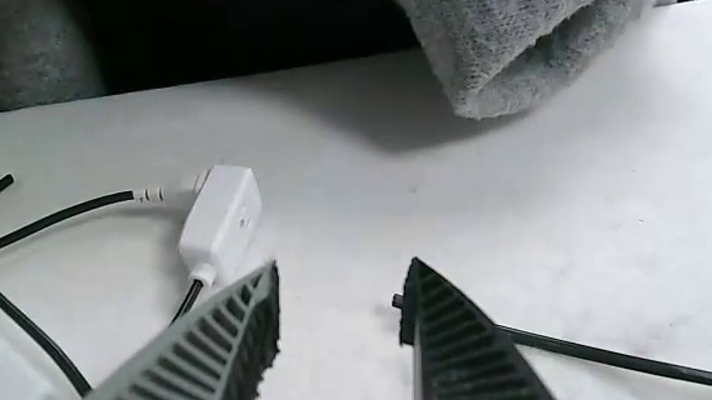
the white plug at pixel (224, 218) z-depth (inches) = 9
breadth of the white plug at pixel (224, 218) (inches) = 1
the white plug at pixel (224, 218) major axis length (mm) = 52
